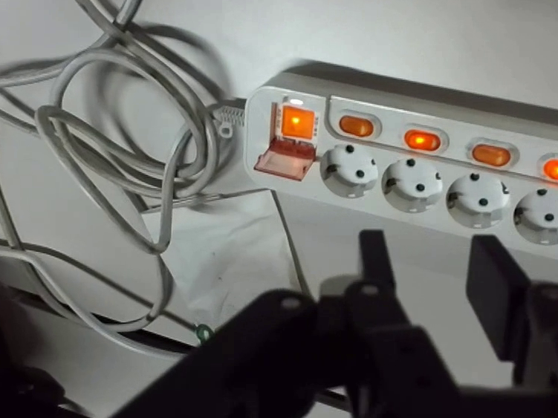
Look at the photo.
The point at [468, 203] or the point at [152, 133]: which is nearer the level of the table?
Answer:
The point at [152, 133].
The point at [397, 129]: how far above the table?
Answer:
0.034 metres.
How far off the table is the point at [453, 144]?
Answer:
0.034 metres.
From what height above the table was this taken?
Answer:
0.354 metres.
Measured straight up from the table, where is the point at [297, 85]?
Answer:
0.025 metres.
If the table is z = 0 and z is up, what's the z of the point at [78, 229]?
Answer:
0.000 metres.
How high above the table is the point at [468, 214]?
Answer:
0.027 metres.
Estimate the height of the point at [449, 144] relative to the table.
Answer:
0.034 metres.
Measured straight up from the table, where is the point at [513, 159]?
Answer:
0.034 metres.
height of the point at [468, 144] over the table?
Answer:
0.034 metres.
